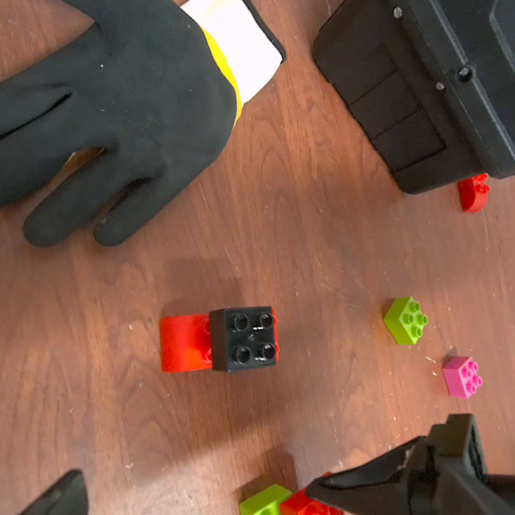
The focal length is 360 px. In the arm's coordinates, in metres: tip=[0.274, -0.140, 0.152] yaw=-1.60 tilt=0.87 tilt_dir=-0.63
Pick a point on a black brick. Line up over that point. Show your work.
Black brick: pixel (243, 338)
Spot straight below the gripper: (132, 415)
Offset right in the picture ≈ 0.042 m
Offset up in the picture ≈ 0.040 m
Picture right, in the arm's axes = (cos(yaw), sin(yaw)) = (cos(-1.60), sin(-1.60)) = (-0.029, -1.000)
Picture up, in the arm's axes = (-sin(yaw), cos(yaw)) = (1.000, -0.029)
Move = offset right * picture right + offset up * picture up = 0.042 * (-0.029, -1.000) + 0.040 * (1.000, -0.029) = (0.039, -0.043) m
Goal = tip + move = (0.274, -0.140) + (0.039, -0.043) = (0.313, -0.183) m
Length of the move = sqrt(0.039^2 + (-0.043)^2) = 0.058 m
Lined up before the move (within 0.02 m)? 0.058 >= 0.02, so no
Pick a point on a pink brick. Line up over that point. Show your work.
Pink brick: pixel (461, 376)
Spot straight below the gripper: (132, 415)
Offset right in the picture ≈ 0.338 m
Offset up in the picture ≈ 0.012 m
Picture right, in the arm's axes = (cos(yaw), sin(yaw)) = (cos(-1.60), sin(-1.60)) = (-0.029, -1.000)
Picture up, in the arm's axes = (-sin(yaw), cos(yaw)) = (1.000, -0.029)
Move = offset right * picture right + offset up * picture up = 0.338 * (-0.029, -1.000) + 0.012 * (1.000, -0.029) = (0.002, -0.338) m
Goal = tip + move = (0.274, -0.140) + (0.002, -0.338) = (0.276, -0.478) m
Length of the move = sqrt(0.002^2 + (-0.338)^2) = 0.338 m
Lined up before the move (within 0.02 m)? 0.338 >= 0.02, so no
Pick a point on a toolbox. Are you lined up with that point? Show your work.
Toolbox: pixel (465, 58)
Spot straight below the gripper: (132, 415)
Offset right in the picture ≈ 0.202 m
Offset up in the picture ≈ 0.241 m
Picture right, in the arm's axes = (cos(yaw), sin(yaw)) = (cos(-1.60), sin(-1.60)) = (-0.029, -1.000)
Picture up, in the arm's axes = (-sin(yaw), cos(yaw)) = (1.000, -0.029)
Move = offset right * picture right + offset up * picture up = 0.202 * (-0.029, -1.000) + 0.241 * (1.000, -0.029) = (0.235, -0.209) m
Goal = tip + move = (0.274, -0.140) + (0.235, -0.209) = (0.509, -0.349) m
Length of the move = sqrt(0.235^2 + (-0.209)^2) = 0.314 m
Lined up (within 0.02 m)? 0.314 >= 0.02, so no
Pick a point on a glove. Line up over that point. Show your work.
Glove: pixel (124, 91)
Spot straight below the gripper: (132, 415)
Offset right in the picture ≈ -0.023 m
Offset up in the picture ≈ 0.181 m
Picture right, in the arm's axes = (cos(yaw), sin(yaw)) = (cos(-1.60), sin(-1.60)) = (-0.029, -1.000)
Picture up, in the arm's axes = (-sin(yaw), cos(yaw)) = (1.000, -0.029)
Move = offset right * picture right + offset up * picture up = -0.023 * (-0.029, -1.000) + 0.181 * (1.000, -0.029) = (0.182, 0.018) m
Goal = tip + move = (0.274, -0.140) + (0.182, 0.018) = (0.456, -0.122) m
Length of the move = sqrt(0.182^2 + 0.018^2) = 0.183 m
Lined up before the move (within 0.02 m)? 0.183 >= 0.02, so no
